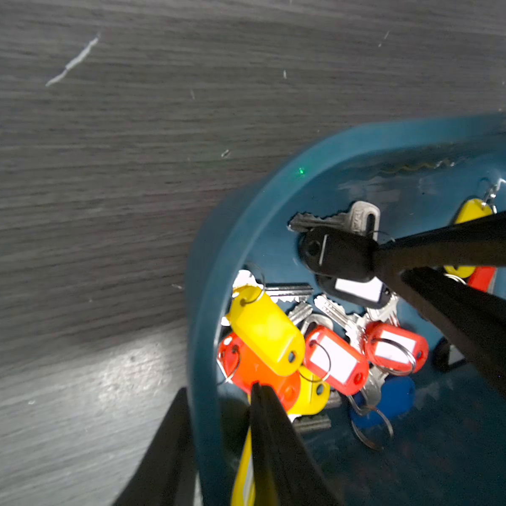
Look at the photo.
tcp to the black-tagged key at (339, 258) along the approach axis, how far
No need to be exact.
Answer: ~0.04 m
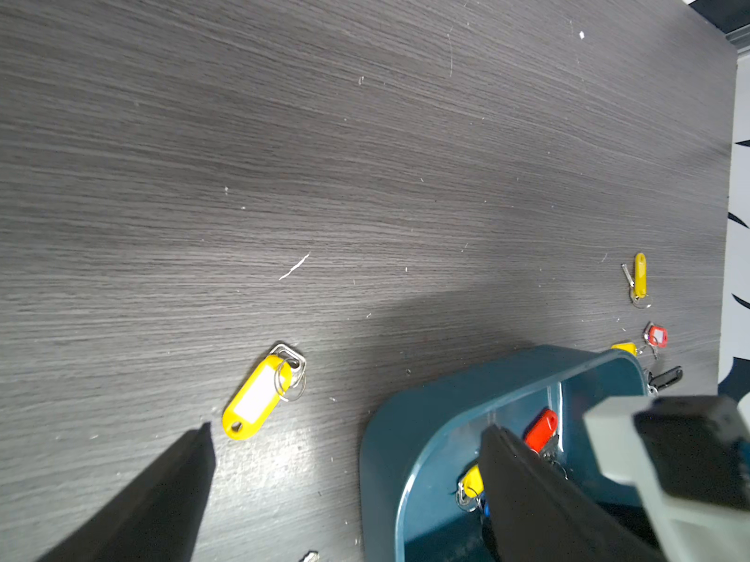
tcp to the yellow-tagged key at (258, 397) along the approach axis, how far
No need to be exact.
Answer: ~0.07 m
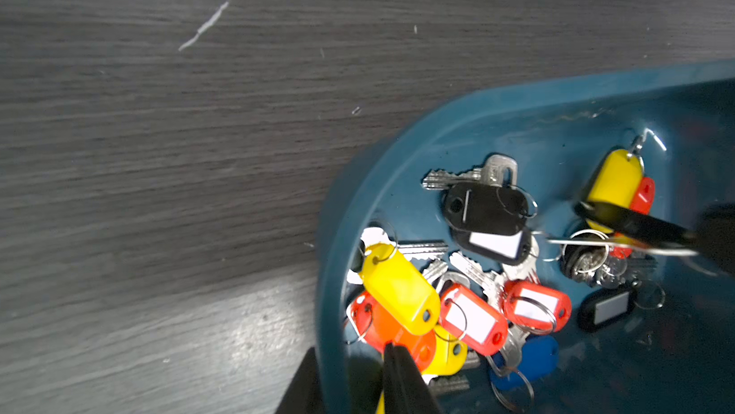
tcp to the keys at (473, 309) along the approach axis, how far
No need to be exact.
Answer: ~0.04 m
